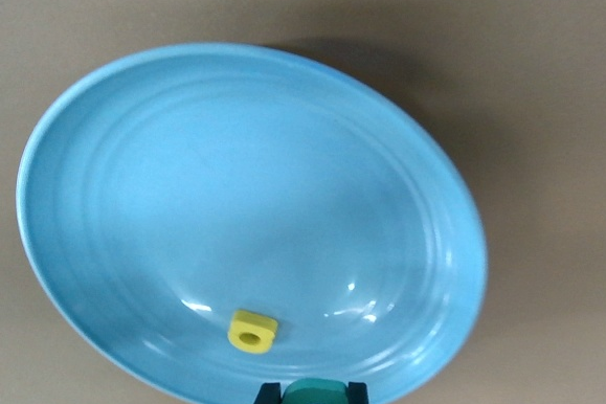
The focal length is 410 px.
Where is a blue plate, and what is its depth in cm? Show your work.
Position in the image: (203, 182)
Edges: (23, 240), (477, 213)
Apparent span = sqrt((477 - 23)^2 + (240 - 213)^2) = 455 px
Actual span: about 18.4 cm
Distance from the camera = focal length * actual span / apparent span = 410 * 18.4 / 455 = 16.6 cm
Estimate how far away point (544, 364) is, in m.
0.234
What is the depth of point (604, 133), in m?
0.158
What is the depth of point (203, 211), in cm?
18.1
